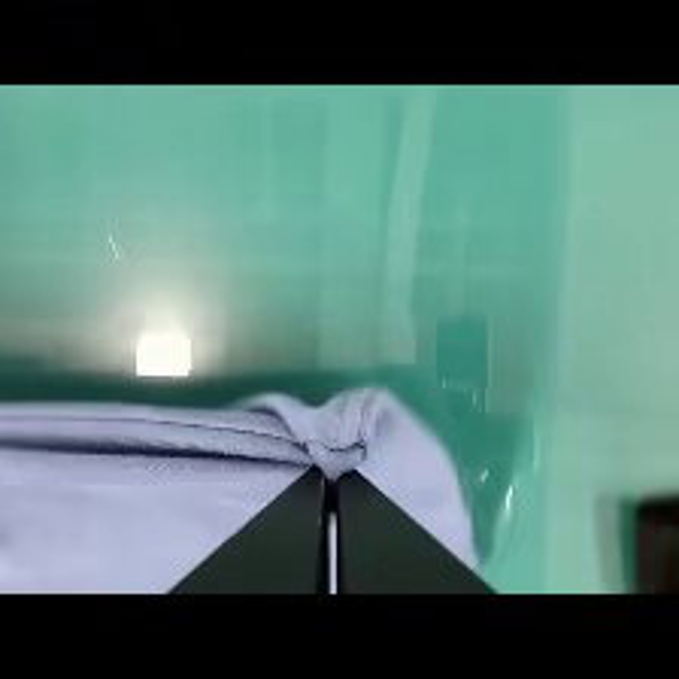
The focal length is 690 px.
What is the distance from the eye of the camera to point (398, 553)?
118mm

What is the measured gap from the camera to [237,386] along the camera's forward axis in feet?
0.862

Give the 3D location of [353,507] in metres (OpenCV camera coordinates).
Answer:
(0.012, 0.026, 0.141)

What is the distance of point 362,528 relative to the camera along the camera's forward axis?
131mm

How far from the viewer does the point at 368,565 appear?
0.119m

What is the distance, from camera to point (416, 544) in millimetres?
121

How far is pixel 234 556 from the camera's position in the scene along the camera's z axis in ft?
0.379

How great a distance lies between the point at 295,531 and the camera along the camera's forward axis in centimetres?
12.6

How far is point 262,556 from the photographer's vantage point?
0.116m

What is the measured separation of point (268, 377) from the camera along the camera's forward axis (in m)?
0.262
